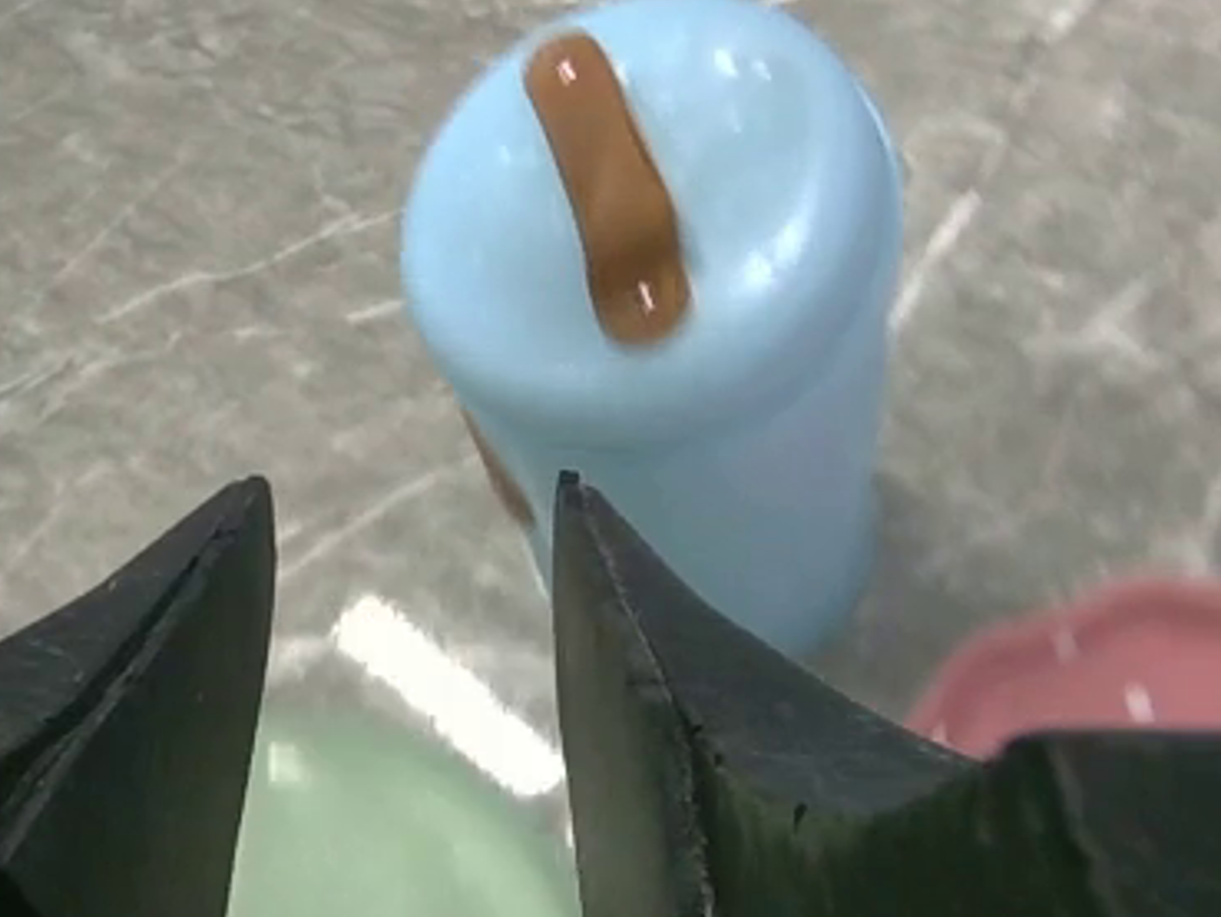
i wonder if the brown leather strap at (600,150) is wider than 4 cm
no

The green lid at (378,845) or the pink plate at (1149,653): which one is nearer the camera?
the green lid

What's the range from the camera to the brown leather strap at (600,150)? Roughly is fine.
26 cm

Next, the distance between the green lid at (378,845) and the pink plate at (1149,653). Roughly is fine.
24 cm

